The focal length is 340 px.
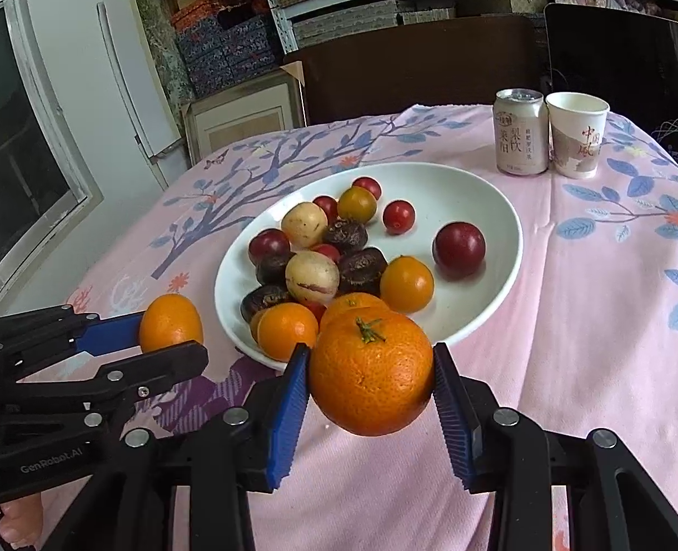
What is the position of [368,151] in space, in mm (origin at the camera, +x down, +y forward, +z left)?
(-178, 468, -41)

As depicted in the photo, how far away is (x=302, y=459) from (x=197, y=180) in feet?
1.91

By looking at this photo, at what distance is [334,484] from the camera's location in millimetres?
170

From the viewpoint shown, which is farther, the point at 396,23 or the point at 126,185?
the point at 126,185

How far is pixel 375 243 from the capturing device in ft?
1.01

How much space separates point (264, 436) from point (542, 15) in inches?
47.06

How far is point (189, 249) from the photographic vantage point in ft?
1.38

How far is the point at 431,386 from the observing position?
10.8 cm

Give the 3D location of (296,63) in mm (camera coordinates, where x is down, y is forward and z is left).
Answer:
(-766, 1068, 172)

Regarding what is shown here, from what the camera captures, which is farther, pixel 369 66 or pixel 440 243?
pixel 369 66

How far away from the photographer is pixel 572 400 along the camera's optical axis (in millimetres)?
153

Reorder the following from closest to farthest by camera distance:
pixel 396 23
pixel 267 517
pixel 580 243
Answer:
pixel 267 517 → pixel 580 243 → pixel 396 23

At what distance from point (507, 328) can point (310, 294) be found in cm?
13.8

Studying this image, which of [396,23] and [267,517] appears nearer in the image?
[267,517]

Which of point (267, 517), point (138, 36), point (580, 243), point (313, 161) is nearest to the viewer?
point (267, 517)

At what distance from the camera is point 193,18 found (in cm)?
114.9

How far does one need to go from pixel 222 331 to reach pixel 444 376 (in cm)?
23.5

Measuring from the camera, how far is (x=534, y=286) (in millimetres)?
224

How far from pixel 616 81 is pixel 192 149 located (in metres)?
1.68

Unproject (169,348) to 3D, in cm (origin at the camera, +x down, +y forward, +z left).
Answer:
(3.2, 13.7, 7.6)

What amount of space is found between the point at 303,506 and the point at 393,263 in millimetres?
165

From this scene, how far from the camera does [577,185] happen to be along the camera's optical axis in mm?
285

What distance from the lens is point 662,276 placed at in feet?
0.56
